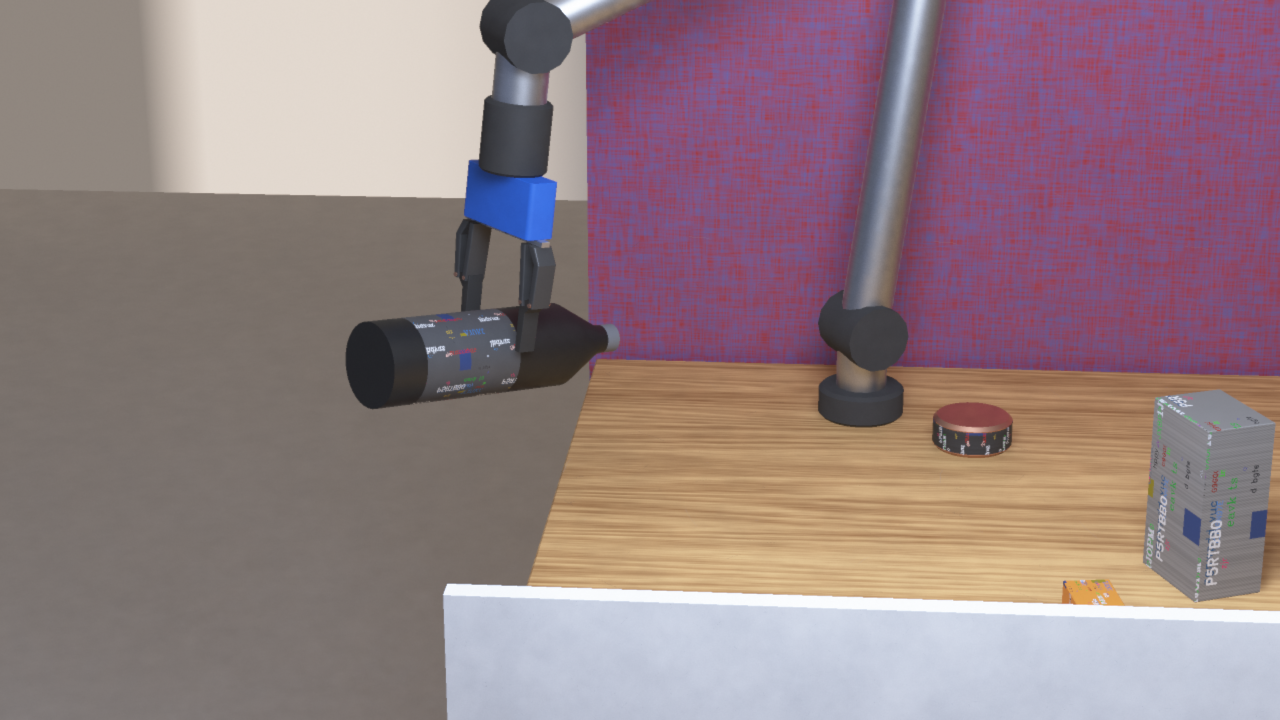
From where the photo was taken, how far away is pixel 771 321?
2779 millimetres

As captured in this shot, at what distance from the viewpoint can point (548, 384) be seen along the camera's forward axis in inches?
96.48

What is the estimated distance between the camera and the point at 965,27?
2.64 m

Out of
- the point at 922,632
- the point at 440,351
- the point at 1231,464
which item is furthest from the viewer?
the point at 440,351

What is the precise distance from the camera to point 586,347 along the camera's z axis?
2461 mm

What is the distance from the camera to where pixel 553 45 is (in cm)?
231.1

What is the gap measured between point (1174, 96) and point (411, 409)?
2857mm

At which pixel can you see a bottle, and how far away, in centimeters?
(467, 355), 235.1 centimeters

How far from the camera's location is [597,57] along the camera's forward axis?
2691mm

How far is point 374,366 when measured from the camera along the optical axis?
2322 millimetres

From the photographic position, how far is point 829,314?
8.485ft

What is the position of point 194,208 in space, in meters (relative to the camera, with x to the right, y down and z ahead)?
(-1.301, -0.442, 6.833)

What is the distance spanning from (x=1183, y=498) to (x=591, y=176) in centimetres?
87.9

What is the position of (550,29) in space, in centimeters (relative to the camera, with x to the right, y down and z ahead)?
(-8.8, -32.5, 230.5)

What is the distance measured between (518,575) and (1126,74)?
2.06 metres

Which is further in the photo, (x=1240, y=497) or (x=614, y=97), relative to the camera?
(x=614, y=97)

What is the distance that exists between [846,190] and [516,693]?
3.531 feet

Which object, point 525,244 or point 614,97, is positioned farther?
point 614,97
